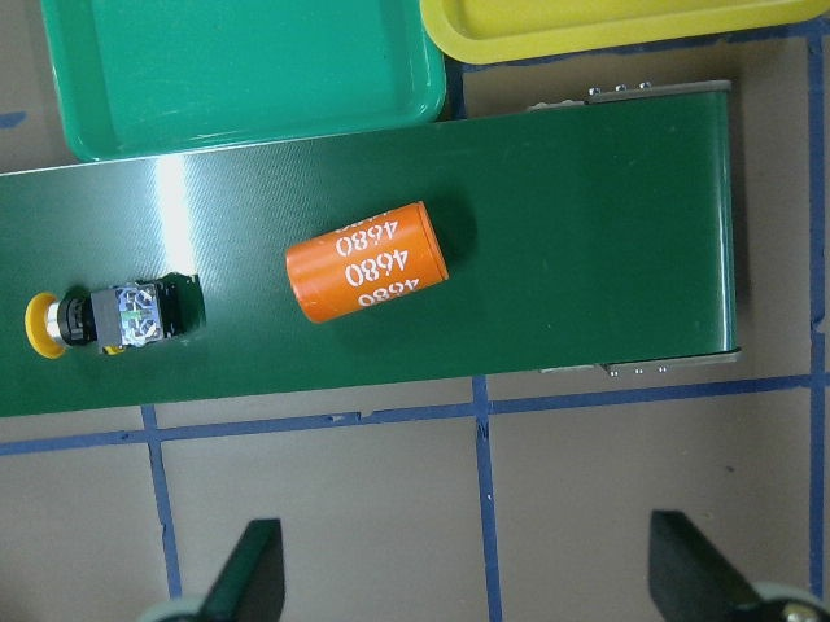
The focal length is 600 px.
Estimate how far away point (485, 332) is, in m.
0.356
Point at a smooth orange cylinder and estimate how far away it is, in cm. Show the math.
Pixel: (367, 264)
Edge pixels: (292, 290), (436, 239)
Span in the image = sqrt((436 - 292)^2 + (290 - 239)^2) = 153 px
Actual span ≈ 8.2 cm
Distance from the camera = focal length * actual span / span in the image = 600 * 8.2 / 153 = 32.2 cm
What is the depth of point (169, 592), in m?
0.470
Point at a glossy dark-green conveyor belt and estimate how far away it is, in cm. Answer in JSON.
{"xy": [582, 233], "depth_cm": 34.6}
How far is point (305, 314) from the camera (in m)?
0.333
